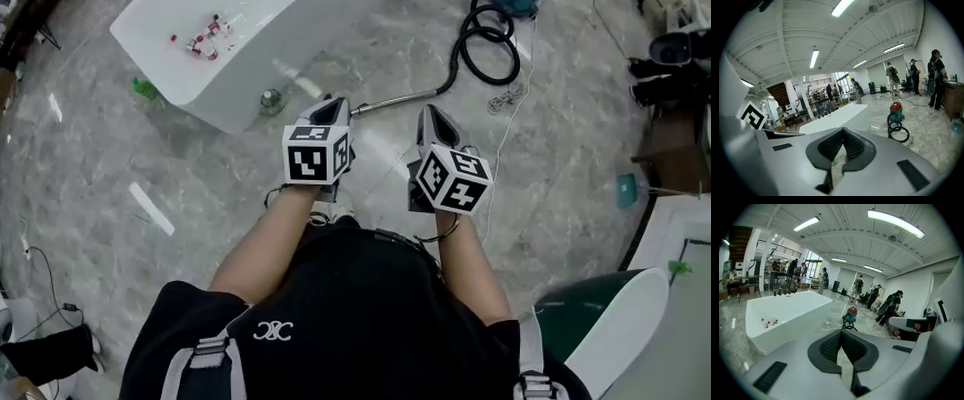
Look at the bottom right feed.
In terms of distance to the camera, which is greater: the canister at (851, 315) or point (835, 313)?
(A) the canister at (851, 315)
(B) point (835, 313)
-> B
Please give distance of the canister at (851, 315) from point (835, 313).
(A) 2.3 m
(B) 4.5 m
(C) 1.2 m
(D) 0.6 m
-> D
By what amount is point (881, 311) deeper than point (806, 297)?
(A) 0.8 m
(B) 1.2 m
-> A
